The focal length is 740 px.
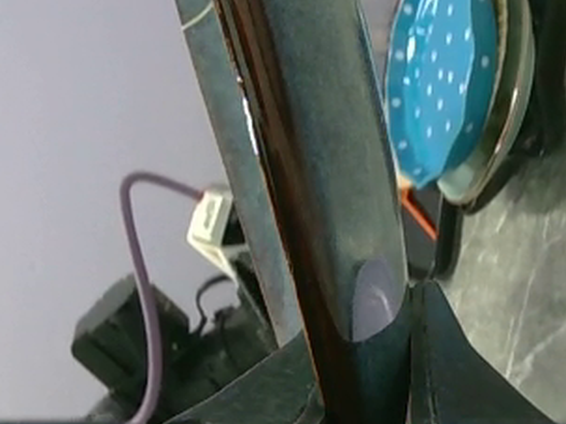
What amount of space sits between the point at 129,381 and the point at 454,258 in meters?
0.35

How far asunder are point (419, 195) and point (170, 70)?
1.146 ft

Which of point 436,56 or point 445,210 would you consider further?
point 445,210

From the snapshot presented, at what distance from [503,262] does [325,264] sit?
58.7cm

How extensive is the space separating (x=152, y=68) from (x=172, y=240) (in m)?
0.21

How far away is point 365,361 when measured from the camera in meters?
0.10

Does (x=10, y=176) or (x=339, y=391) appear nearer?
(x=339, y=391)

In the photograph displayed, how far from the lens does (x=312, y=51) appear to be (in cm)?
8.2

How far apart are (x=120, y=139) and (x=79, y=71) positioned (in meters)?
0.09

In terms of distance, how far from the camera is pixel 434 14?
618 millimetres

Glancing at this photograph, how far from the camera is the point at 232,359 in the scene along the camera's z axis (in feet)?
1.76

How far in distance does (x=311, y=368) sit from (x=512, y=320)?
55.1 centimetres

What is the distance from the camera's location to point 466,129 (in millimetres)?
524

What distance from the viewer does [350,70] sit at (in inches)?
3.61

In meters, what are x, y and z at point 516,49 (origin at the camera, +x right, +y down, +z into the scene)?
(0.168, -0.118, 0.510)

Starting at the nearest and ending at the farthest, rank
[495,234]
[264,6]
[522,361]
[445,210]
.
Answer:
[264,6] < [522,361] < [495,234] < [445,210]

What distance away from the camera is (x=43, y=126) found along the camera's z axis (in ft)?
3.03

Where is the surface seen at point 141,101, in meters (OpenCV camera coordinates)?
(-0.170, -0.136, 0.942)

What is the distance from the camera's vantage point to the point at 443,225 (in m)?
0.73

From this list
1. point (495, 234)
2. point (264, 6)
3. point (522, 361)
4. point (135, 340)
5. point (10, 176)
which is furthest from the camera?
point (10, 176)

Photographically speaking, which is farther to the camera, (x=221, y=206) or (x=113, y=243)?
(x=113, y=243)

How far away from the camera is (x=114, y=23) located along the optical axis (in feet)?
3.06

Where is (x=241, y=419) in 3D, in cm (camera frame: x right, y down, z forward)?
(-0.4, 2.2, 7.9)
